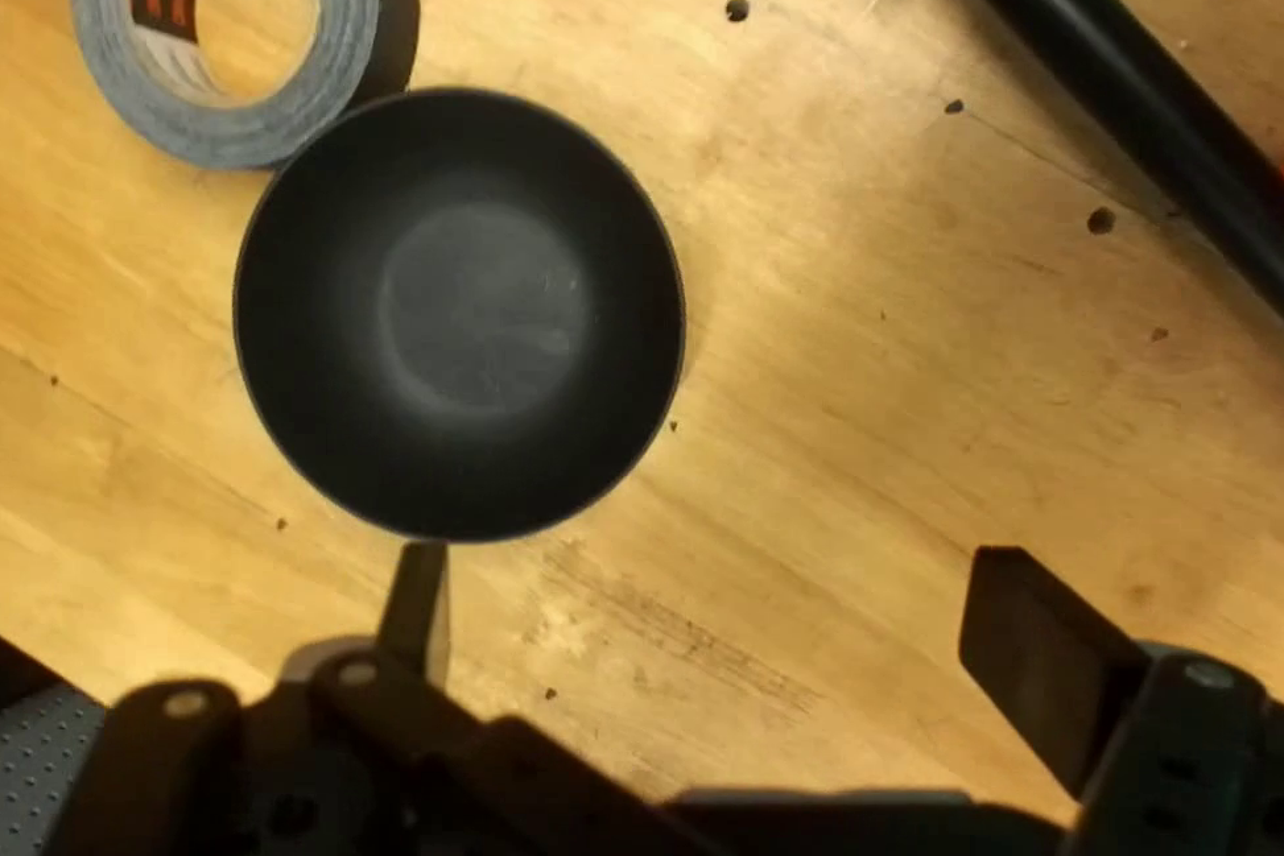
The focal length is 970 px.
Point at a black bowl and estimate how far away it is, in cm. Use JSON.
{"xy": [459, 311], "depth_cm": 41.6}
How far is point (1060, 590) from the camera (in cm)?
13.8
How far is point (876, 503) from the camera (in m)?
0.406
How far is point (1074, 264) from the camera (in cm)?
36.9
